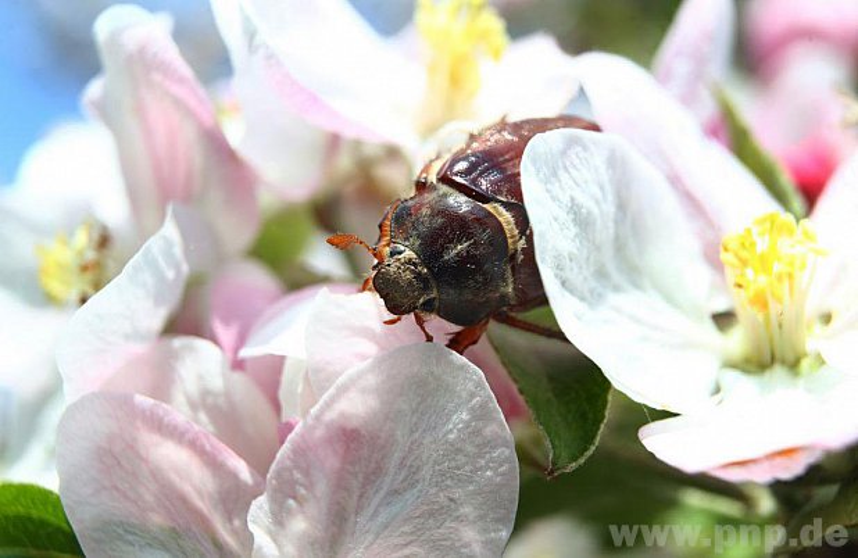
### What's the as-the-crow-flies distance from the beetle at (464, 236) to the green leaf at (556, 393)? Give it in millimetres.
14 millimetres

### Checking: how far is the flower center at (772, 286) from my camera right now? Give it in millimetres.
148 millimetres

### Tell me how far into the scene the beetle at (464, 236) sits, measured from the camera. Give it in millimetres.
131 millimetres

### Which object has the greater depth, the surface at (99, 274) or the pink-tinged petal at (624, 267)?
the surface at (99, 274)

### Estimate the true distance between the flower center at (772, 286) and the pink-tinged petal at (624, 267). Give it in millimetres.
13 millimetres

